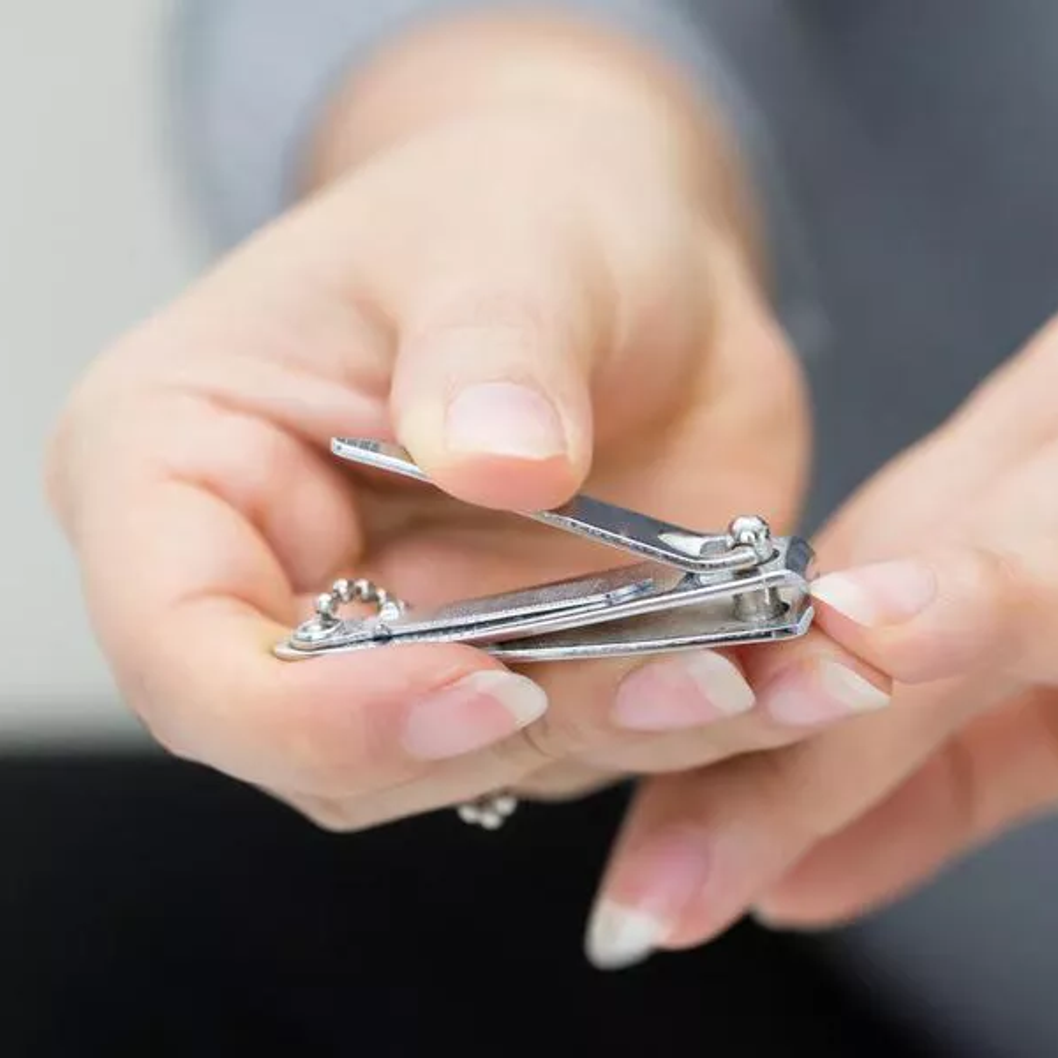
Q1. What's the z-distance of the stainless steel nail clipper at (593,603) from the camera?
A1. 240 mm or so.

